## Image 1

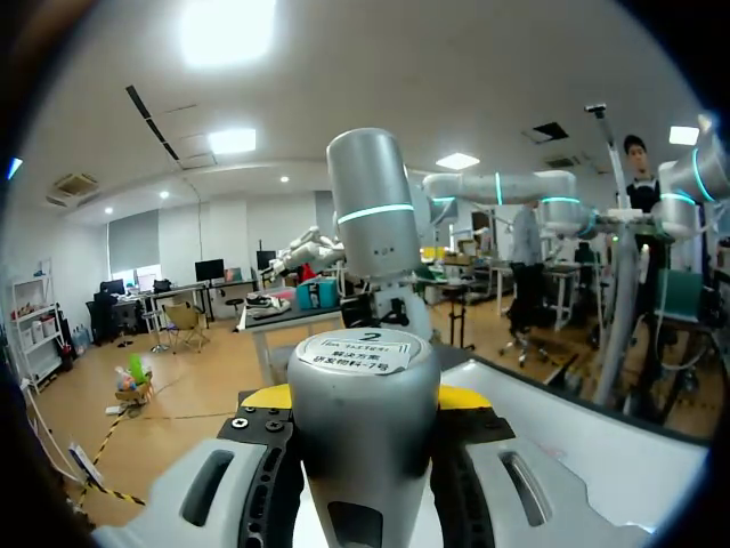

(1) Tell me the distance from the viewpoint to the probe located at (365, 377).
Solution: Its depth is about 0.06 m.
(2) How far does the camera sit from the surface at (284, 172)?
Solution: Looks like 3.60 m.
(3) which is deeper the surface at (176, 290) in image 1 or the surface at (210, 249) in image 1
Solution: The surface at (210, 249) in image 1, it's more distant.
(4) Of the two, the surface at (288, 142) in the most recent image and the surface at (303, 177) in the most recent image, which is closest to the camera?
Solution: Should be the surface at (288, 142) in the most recent image.
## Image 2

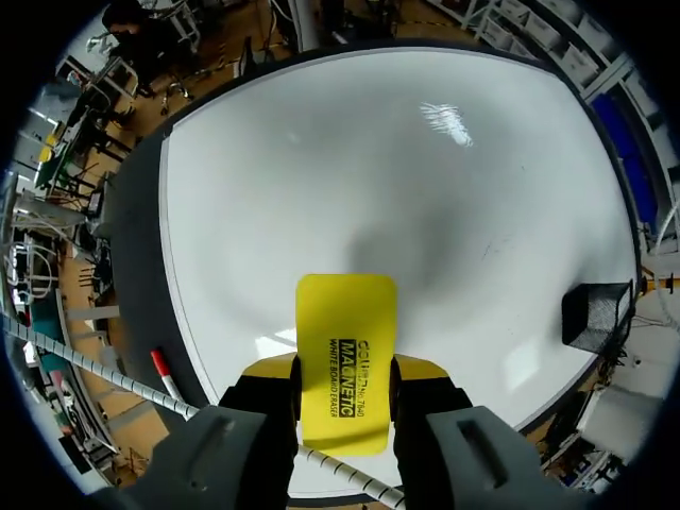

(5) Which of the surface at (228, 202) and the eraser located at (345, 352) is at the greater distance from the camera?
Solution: The surface at (228, 202) is deeper.
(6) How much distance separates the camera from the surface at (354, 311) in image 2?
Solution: 0.10 m.
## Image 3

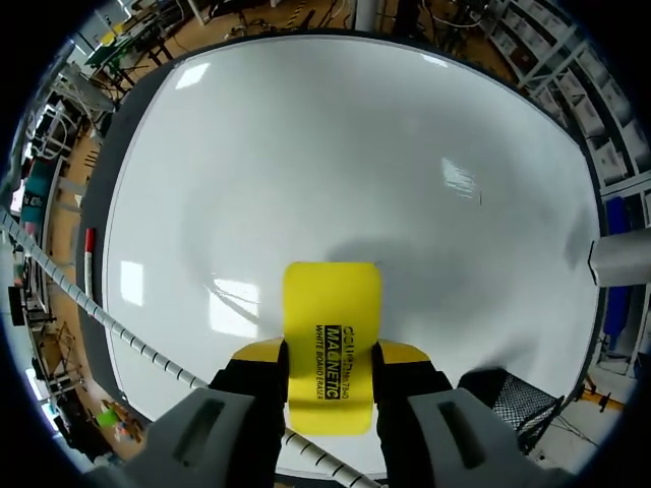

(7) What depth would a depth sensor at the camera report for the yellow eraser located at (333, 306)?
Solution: 0.09 m or so.
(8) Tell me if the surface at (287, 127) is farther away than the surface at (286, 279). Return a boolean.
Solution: true
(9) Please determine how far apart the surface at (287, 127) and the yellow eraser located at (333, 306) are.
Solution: ~0.17 m
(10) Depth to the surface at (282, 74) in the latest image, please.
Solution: 0.18 m or so.
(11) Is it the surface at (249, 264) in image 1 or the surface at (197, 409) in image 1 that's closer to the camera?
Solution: The nearer one is the surface at (197, 409) in image 1.
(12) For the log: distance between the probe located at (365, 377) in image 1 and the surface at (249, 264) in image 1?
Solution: About 4.99 m, straight-line.
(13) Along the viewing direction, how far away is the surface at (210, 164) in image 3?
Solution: Close to 0.17 m.
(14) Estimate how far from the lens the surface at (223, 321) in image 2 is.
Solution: Estimated at 0.20 m.
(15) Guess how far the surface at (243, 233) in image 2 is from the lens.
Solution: Close to 0.20 m.
